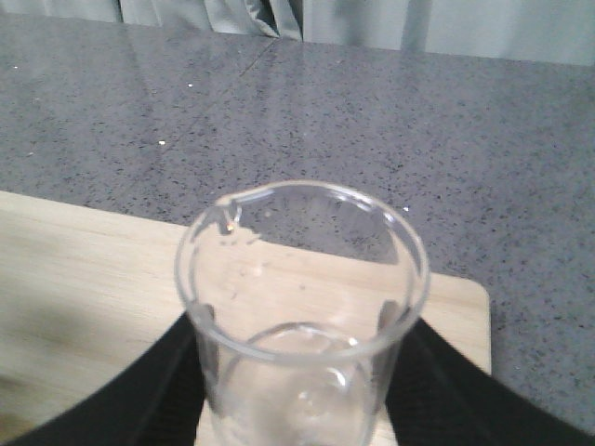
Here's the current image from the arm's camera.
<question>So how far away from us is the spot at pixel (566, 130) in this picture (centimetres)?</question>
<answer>34.2 centimeters.</answer>
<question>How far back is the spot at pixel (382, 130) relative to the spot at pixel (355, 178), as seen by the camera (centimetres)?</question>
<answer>4.8 centimeters.</answer>
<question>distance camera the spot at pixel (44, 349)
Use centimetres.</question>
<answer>18.2 centimeters.</answer>
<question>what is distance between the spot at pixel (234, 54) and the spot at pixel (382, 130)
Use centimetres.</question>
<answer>20.5 centimeters.</answer>
